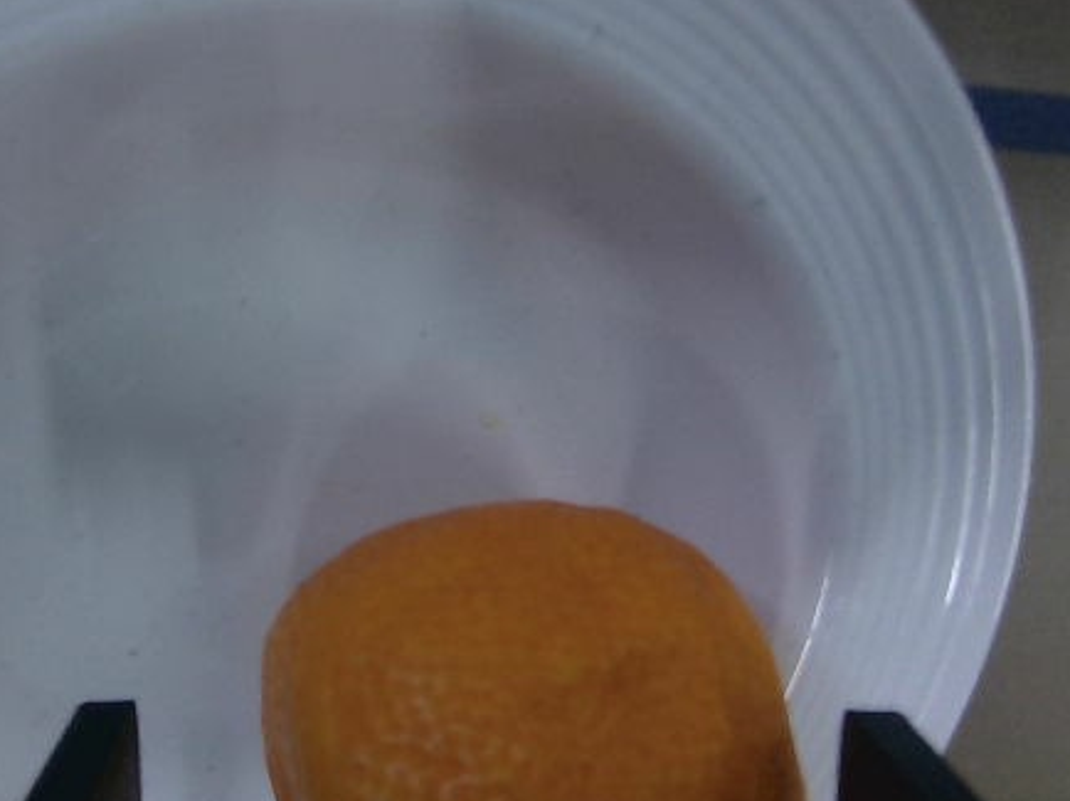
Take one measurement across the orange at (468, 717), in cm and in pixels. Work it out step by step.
Actual size ~ 6.7 cm
Endpoints: (265, 717), (785, 717)
Size in pixels = 785 - 265 = 520 px
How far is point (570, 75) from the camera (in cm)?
14.5
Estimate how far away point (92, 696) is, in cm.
17.8
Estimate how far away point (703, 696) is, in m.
0.140
